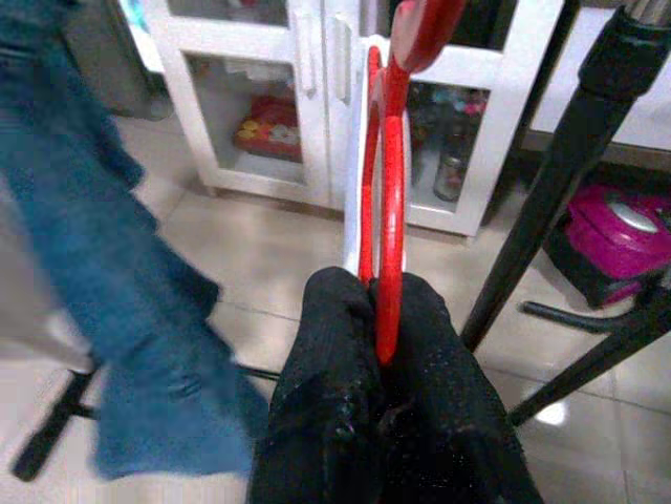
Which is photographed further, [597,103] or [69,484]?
[69,484]

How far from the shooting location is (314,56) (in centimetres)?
76.4

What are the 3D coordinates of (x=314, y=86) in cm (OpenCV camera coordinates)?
(-3.6, -31.4, 81.2)

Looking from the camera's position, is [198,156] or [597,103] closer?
[597,103]

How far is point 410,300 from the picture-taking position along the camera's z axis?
0.078m

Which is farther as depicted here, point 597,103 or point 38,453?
point 38,453

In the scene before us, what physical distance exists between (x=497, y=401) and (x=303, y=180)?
100.5cm

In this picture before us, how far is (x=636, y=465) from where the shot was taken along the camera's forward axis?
0.748 metres

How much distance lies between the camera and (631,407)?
0.800 metres

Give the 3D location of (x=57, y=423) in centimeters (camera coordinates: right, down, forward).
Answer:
(-51.7, 32.7, 78.9)

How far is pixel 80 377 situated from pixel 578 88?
944 mm

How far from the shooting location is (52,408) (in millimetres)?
799

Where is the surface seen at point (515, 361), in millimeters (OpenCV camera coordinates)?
(372, 229, 854)

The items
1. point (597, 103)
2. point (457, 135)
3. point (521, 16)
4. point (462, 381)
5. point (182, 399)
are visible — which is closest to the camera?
point (462, 381)

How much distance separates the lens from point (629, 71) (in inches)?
7.20

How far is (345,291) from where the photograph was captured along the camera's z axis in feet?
0.257

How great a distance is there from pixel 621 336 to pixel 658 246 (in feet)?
1.592

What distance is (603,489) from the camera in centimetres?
72.6

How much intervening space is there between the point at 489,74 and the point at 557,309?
51.1cm

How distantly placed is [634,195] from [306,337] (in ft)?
3.381

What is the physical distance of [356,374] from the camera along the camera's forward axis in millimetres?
60

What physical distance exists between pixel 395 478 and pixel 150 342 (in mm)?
234

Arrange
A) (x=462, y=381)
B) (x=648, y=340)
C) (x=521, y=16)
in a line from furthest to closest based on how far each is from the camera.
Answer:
(x=521, y=16), (x=648, y=340), (x=462, y=381)
